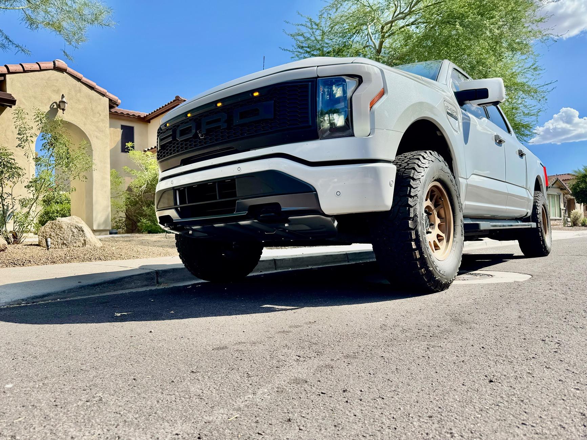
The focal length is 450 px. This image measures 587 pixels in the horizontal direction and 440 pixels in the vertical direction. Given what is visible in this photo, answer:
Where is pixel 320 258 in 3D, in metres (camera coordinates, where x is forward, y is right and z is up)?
(6.53, 0.39, -0.56)

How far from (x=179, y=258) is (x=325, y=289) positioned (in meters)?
3.28

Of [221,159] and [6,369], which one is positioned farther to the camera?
[221,159]

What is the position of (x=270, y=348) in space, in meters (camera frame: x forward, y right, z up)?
(2.21, -0.11, -0.63)

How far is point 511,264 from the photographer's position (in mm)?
5734

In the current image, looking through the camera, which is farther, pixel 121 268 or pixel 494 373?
pixel 121 268

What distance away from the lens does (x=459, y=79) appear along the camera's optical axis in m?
4.73

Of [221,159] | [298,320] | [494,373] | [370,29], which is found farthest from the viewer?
[370,29]

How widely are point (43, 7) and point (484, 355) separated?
34.2 feet

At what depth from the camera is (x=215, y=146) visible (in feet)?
11.1

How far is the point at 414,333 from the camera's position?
2379 millimetres

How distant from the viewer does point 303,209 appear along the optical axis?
9.71ft

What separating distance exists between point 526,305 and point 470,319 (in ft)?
2.00

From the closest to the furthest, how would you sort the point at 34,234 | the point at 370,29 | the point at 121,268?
the point at 121,268 < the point at 34,234 < the point at 370,29

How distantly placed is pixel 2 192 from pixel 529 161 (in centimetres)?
840

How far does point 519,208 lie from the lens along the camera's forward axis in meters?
5.57

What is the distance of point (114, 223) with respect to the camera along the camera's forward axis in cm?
1614

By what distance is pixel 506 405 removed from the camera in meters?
1.48

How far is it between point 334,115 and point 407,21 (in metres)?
12.8

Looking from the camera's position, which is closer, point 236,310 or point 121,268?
point 236,310

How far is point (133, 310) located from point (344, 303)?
5.07ft

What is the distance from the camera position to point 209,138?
11.3 feet

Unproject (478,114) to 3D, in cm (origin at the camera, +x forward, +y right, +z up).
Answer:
(479, 198, 113)
